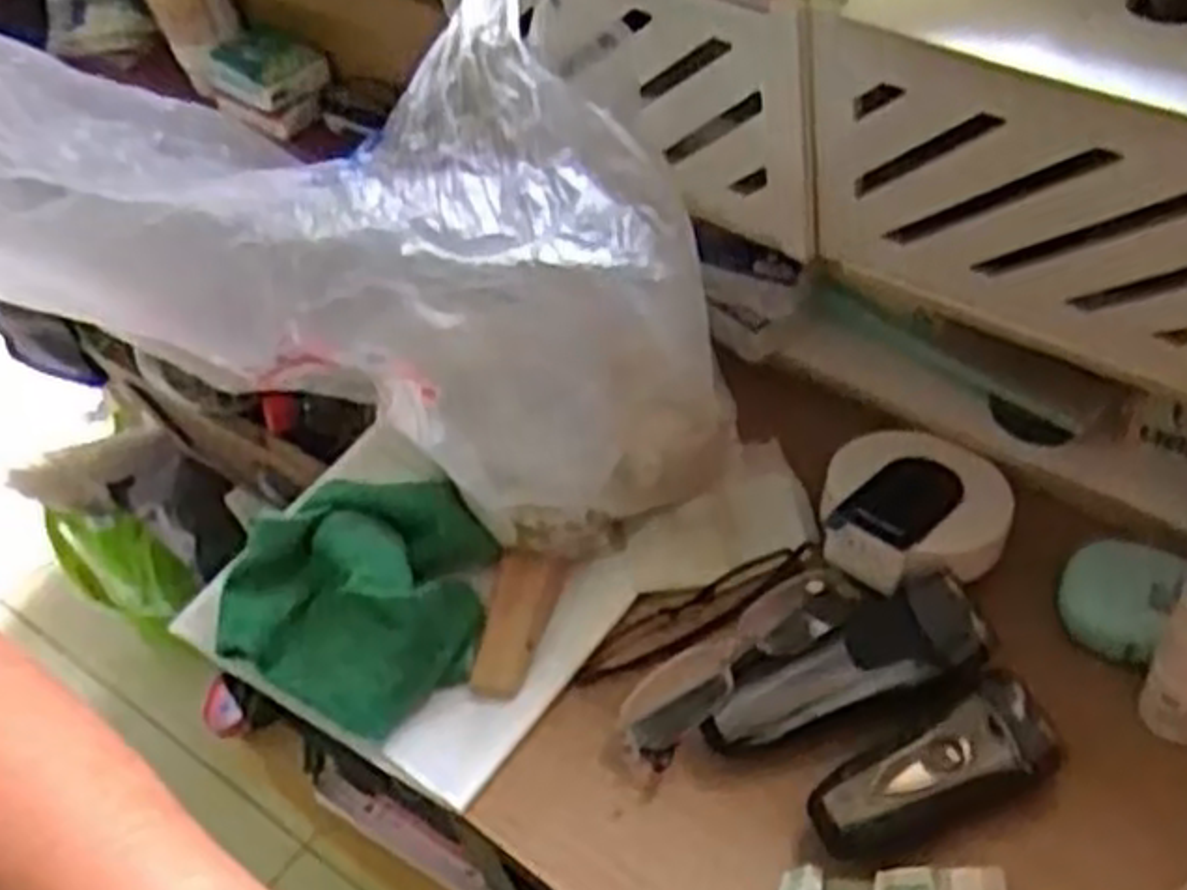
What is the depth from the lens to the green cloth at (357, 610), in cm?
64.1
